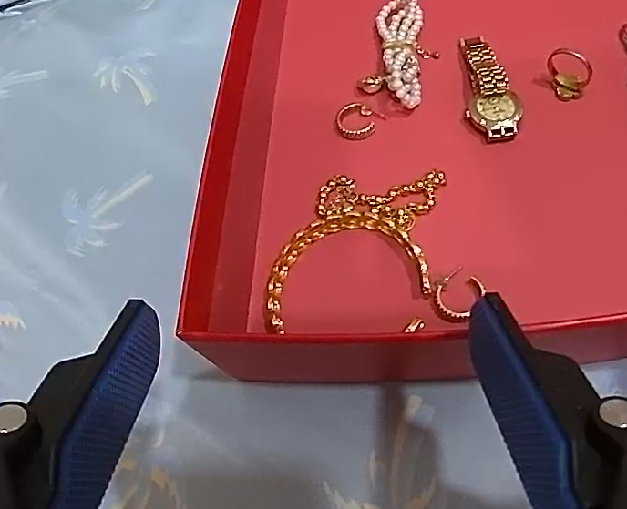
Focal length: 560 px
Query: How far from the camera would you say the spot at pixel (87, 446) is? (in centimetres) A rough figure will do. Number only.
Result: 8
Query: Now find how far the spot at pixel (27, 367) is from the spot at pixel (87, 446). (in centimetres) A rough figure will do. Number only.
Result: 15
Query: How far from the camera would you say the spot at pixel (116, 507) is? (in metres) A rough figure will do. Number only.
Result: 0.17
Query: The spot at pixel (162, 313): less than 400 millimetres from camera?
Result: yes
